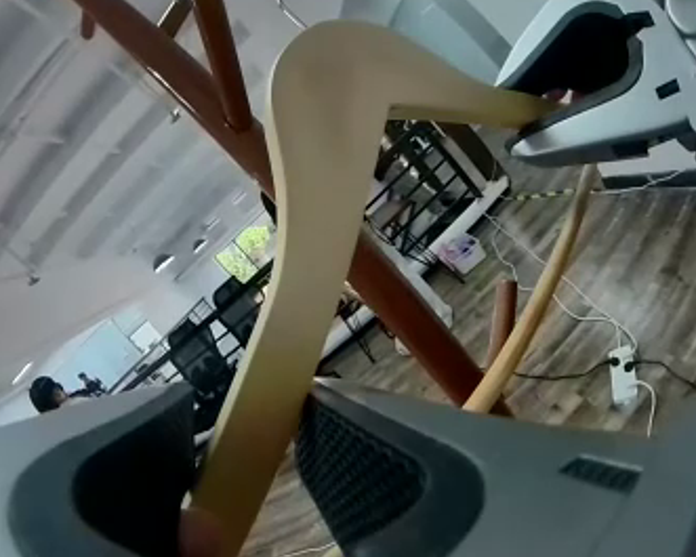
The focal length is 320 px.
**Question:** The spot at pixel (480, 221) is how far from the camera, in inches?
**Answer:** 114.0 in.

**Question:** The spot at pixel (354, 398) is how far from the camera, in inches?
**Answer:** 3.5 in.

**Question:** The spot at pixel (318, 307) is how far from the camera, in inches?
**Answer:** 4.0 in.

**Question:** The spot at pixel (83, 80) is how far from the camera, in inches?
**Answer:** 72.1 in.

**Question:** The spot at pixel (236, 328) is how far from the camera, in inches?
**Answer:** 103.7 in.

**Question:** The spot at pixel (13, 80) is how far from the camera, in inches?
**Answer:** 42.8 in.

